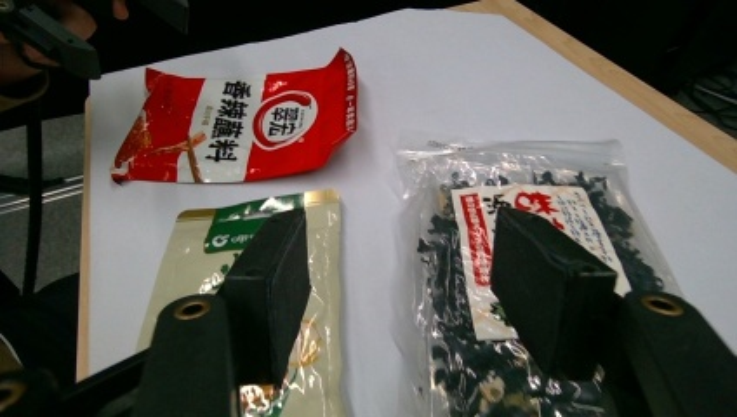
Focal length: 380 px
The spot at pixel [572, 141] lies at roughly 34cm from the camera.
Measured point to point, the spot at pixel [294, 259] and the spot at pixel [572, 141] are 33cm apart.
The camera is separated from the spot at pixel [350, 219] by 29cm.
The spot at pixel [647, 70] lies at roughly 135cm from the camera.
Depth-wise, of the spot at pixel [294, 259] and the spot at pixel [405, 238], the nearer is the spot at pixel [294, 259].
